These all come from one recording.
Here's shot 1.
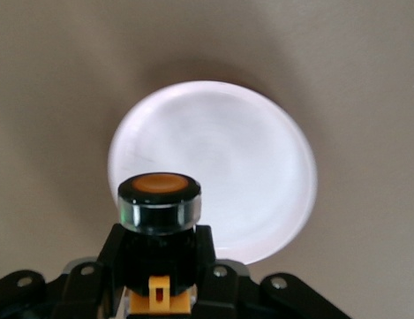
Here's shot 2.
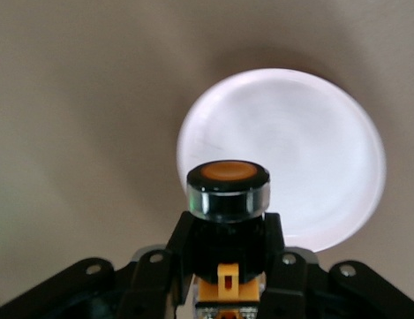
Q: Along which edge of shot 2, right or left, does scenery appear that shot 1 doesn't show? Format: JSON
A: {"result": "left"}
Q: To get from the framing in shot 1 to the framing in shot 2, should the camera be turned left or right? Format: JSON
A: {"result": "left"}
